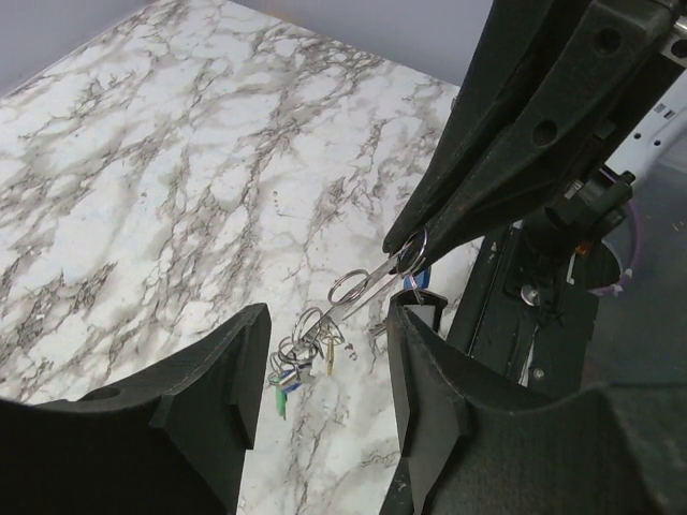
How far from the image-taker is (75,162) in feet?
1.816

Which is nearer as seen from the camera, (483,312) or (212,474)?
(212,474)

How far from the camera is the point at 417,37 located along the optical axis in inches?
28.41

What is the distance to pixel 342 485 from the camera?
387 millimetres

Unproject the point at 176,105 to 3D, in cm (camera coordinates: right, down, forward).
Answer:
(-25.7, -23.7, 63.0)

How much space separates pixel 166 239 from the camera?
1.658 ft

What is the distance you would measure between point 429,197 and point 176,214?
428 millimetres

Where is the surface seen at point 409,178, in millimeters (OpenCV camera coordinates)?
(89, -120, 599)

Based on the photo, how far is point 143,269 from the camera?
0.481 m

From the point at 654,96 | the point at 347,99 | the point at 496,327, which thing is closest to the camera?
the point at 654,96

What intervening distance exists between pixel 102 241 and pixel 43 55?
1.237ft

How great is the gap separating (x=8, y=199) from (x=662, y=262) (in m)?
0.851

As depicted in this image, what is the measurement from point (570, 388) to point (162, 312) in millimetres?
453

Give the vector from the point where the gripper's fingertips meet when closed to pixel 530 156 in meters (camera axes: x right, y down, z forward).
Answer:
(0.075, -0.059, 0.007)

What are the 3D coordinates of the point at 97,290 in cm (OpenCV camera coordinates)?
(-27.7, 3.0, 46.2)

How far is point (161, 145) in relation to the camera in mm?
585

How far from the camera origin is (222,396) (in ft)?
0.302

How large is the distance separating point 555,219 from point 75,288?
552 millimetres

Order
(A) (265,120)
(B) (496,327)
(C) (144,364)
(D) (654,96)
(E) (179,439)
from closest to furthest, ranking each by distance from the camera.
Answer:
(E) (179,439) → (D) (654,96) → (C) (144,364) → (B) (496,327) → (A) (265,120)

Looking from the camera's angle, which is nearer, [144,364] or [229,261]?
[144,364]

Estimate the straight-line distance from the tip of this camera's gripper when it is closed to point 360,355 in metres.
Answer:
0.316

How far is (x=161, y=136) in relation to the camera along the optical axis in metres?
0.593

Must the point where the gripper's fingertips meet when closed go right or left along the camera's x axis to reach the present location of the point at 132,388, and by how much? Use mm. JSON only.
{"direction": "left", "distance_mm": 32}

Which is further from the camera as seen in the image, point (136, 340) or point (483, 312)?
point (483, 312)

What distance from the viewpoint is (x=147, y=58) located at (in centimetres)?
68.2

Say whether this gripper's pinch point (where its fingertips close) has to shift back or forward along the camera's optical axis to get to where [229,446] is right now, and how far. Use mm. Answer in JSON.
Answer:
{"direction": "back", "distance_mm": 52}

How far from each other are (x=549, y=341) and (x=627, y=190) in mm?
183
